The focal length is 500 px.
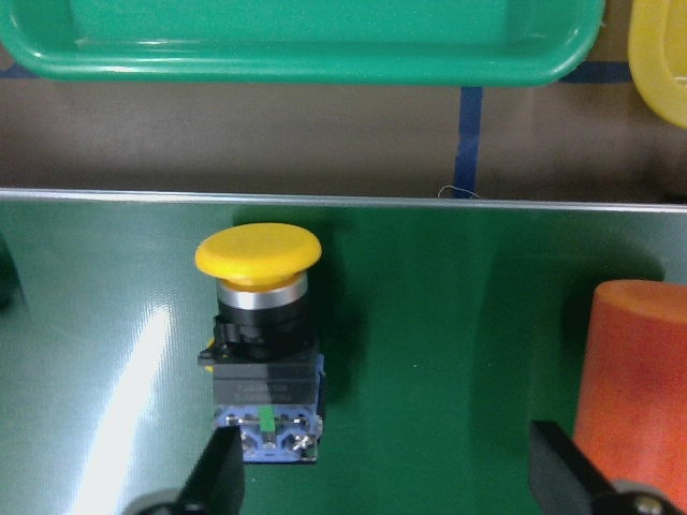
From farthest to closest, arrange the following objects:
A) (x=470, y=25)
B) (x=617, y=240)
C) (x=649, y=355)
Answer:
1. (x=470, y=25)
2. (x=617, y=240)
3. (x=649, y=355)

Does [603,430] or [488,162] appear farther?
[488,162]

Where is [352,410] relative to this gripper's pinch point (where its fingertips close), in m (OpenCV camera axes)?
(-0.009, 0.000, 0.028)

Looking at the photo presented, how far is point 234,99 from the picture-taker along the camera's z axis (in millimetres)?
232

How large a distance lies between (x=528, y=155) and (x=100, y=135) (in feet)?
0.67

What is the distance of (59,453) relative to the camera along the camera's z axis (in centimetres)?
19.5

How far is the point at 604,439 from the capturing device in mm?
158

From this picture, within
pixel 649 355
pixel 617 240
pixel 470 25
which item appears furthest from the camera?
pixel 470 25

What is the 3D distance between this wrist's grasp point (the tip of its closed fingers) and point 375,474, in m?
0.04

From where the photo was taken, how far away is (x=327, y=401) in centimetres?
18.8

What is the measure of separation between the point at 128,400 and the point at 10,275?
0.206ft

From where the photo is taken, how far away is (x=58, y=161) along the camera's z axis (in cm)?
24.0

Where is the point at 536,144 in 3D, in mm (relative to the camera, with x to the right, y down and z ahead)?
(89, -53, 234)

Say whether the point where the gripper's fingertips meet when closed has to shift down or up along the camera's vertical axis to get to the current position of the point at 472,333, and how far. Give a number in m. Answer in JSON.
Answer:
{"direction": "up", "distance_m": 0.030}

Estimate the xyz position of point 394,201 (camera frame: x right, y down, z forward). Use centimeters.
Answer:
(1.7, -2.0, 17.4)

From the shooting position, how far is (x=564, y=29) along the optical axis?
205 mm

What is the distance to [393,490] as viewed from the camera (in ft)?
0.64

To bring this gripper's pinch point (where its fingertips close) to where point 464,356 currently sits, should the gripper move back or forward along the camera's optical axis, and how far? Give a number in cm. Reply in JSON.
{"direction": "forward", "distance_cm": 2.3}

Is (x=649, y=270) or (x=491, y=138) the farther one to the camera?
(x=491, y=138)

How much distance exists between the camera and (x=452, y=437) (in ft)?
0.62

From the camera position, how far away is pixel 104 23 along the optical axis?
8.81 inches

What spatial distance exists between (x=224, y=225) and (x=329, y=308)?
0.05 meters

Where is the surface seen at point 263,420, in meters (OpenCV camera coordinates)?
(-0.026, 0.051, 0.157)

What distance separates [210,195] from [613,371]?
14.4cm

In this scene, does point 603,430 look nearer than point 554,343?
Yes

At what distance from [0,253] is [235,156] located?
0.342 ft

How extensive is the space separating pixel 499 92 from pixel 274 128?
0.10 meters
